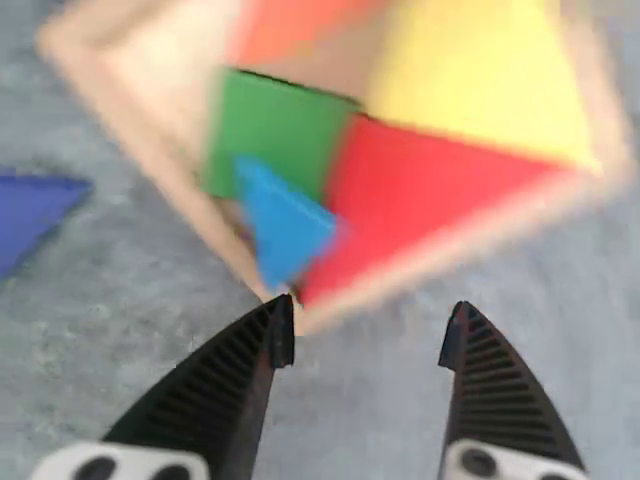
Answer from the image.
Measured from the camera, the surface at column 117, row 341 sits behind the surface at column 320, row 193 by 4.4 cm.
From where the picture was taken, the surface at column 330, row 210 is about 14.4 cm away.
Out of the surface at column 171, row 47 and the surface at column 18, row 270, closest to the camera is the surface at column 171, row 47.
Relative to the camera, the surface at column 115, row 23 sits at a depth of 12.0 cm.
Measured from the camera, the surface at column 194, row 394 is 9.2 cm away.
Going straight from the surface at column 115, row 23 to the surface at column 194, row 394 covers 9.6 cm.
